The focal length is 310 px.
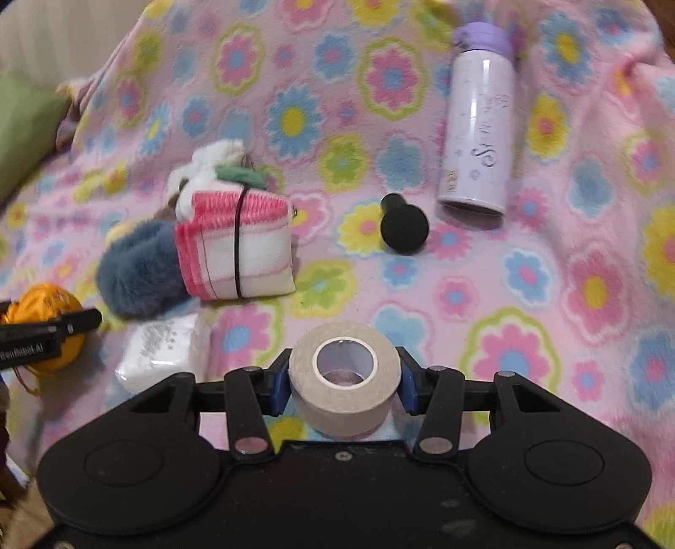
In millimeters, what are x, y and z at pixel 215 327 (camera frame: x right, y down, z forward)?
(-92, 33, 208)

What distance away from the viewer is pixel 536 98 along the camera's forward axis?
0.209m

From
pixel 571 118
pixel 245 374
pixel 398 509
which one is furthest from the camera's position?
pixel 571 118

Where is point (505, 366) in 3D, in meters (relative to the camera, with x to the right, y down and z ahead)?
(0.094, 0.051, 0.164)

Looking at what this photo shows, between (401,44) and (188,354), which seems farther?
(401,44)

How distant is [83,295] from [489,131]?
0.400 m

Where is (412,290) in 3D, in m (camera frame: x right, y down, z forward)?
(0.047, 0.007, 0.216)

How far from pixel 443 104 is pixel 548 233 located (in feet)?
0.508

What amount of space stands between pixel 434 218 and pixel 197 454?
0.256m

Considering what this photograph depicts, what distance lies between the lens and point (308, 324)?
203mm

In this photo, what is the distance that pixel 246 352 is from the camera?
0.191 meters

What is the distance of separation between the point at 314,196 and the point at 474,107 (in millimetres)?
171

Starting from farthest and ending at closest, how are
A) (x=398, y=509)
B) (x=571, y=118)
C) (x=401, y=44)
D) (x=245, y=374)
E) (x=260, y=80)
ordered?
(x=260, y=80), (x=401, y=44), (x=571, y=118), (x=245, y=374), (x=398, y=509)

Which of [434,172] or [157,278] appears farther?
[434,172]

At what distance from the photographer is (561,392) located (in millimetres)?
145

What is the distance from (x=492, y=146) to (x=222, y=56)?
28.8cm

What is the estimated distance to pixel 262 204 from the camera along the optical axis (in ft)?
0.644

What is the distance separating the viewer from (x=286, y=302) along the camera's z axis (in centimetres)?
21.8

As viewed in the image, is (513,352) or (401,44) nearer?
(513,352)

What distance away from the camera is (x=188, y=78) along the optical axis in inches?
10.83

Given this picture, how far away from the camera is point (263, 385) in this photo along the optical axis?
0.330ft

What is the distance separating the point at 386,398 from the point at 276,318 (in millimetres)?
119

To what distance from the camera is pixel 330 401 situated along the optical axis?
108mm
